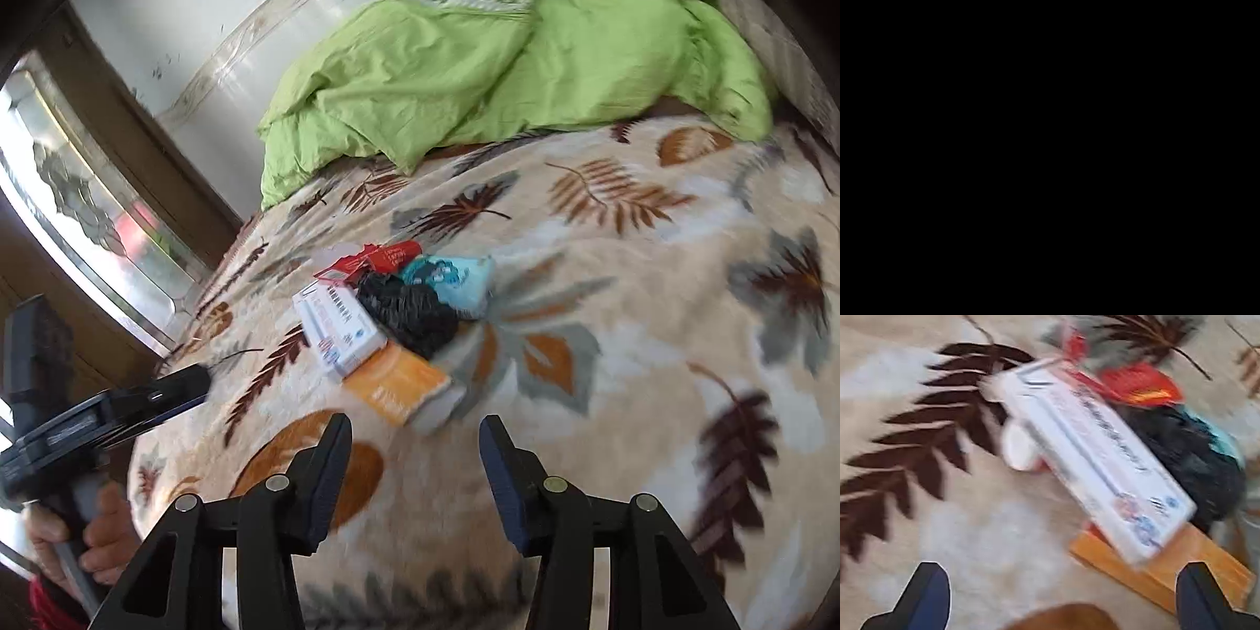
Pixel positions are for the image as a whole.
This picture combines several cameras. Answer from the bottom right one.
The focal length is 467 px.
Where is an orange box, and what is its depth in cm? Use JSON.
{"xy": [1164, 563], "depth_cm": 22.4}
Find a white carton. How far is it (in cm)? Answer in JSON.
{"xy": [1096, 452], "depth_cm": 22.3}
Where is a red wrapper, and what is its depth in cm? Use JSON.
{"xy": [1137, 385], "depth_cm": 25.2}
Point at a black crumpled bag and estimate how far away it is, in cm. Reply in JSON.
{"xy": [1199, 460], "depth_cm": 23.8}
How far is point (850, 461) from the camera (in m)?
0.207
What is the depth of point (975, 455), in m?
0.241
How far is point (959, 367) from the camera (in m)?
0.269
